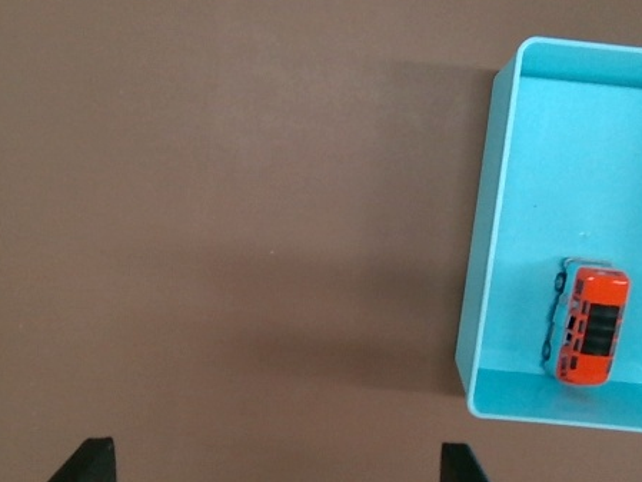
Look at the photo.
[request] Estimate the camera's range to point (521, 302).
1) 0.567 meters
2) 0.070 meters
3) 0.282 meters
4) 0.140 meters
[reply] 1
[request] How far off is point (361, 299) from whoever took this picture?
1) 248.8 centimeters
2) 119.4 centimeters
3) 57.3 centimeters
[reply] 3
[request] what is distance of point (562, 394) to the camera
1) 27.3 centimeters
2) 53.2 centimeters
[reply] 2
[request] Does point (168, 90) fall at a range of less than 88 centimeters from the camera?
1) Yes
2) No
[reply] 1
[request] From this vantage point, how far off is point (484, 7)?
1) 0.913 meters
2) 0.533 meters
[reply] 2
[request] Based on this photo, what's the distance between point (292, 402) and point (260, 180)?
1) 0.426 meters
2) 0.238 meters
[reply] 2
